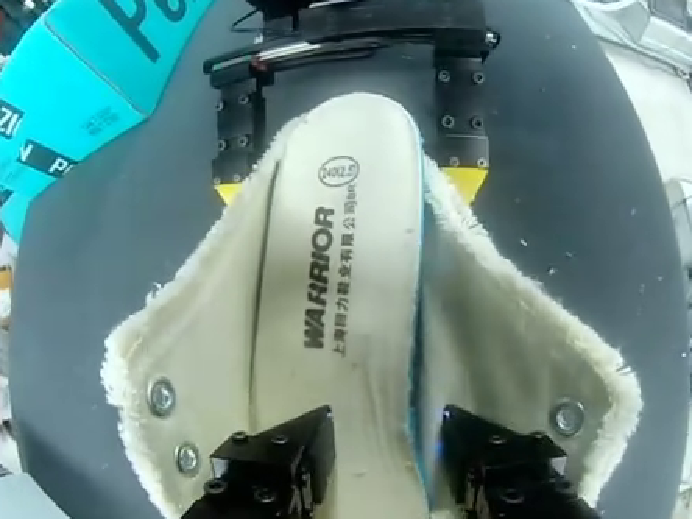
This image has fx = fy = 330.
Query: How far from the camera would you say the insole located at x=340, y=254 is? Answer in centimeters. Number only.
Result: 11.4
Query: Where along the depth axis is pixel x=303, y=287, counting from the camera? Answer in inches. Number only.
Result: 4.5
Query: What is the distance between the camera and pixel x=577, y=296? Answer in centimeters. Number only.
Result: 12.7
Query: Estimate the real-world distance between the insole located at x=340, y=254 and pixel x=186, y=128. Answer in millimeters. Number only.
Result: 182
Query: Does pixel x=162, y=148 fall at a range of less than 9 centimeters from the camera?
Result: No.
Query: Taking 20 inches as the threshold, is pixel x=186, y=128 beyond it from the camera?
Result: No.
